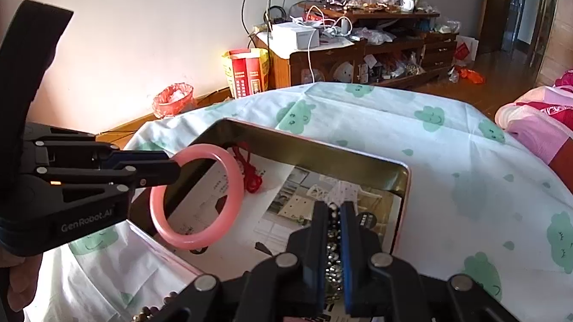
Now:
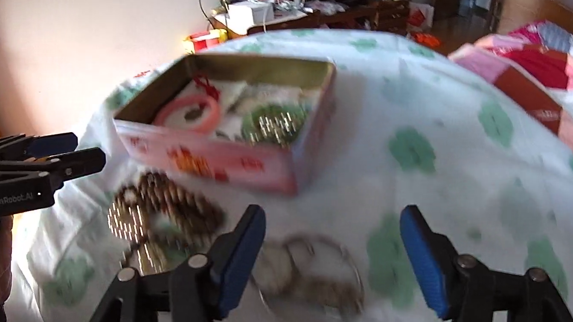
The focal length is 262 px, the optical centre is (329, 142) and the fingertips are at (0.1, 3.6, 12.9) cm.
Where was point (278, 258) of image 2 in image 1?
out of view
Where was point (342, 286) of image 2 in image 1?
out of view
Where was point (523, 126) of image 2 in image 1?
out of view
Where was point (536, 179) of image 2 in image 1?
out of view
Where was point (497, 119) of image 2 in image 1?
[564, 236]
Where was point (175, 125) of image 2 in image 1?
[203, 219]
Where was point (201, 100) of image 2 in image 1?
[237, 183]
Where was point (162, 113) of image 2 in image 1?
[186, 199]
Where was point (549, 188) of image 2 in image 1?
out of view
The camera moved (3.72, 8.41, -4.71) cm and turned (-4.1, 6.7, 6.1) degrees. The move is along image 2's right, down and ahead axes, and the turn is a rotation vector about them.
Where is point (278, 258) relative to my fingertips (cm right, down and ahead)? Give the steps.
In image 1: out of view, so can't triangulate
Depth ≈ 15.4 cm
Right of the camera ≈ -3.3 cm
Down from the camera ≈ 7.4 cm
From the fingertips = (right, down, depth) − fingertips = (-3.3, 7.4, 15.4) − (0.1, 3.6, 12.9) = (-3.4, 3.8, 2.5) cm
Between the fingers? no
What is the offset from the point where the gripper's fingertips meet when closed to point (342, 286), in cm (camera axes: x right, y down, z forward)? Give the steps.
In image 1: out of view, so can't triangulate
Depth ≈ 12.4 cm
Right of the camera ≈ 0.7 cm
Down from the camera ≈ 7.7 cm
From the fingertips = (right, down, depth) − fingertips = (0.7, 7.7, 12.4) − (0.1, 3.6, 12.9) = (0.6, 4.1, -0.5) cm
Between the fingers? no
